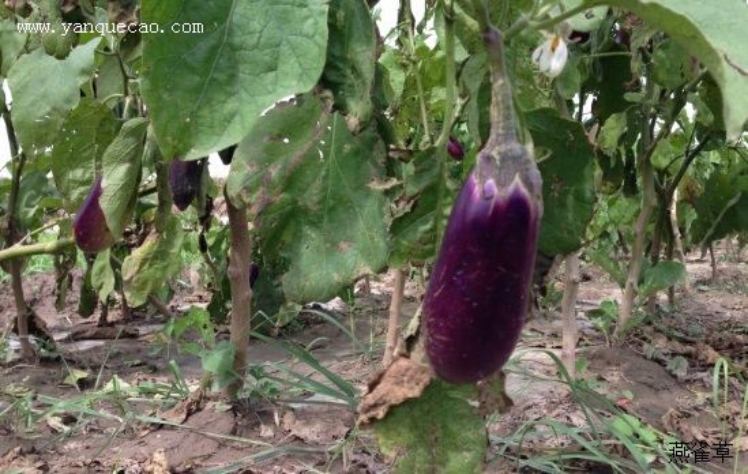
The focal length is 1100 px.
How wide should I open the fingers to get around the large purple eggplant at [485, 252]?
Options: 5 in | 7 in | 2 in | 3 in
3 in
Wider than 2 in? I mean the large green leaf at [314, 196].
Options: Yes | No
Yes
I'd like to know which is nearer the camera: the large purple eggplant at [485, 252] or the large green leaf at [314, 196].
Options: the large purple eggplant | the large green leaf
the large purple eggplant
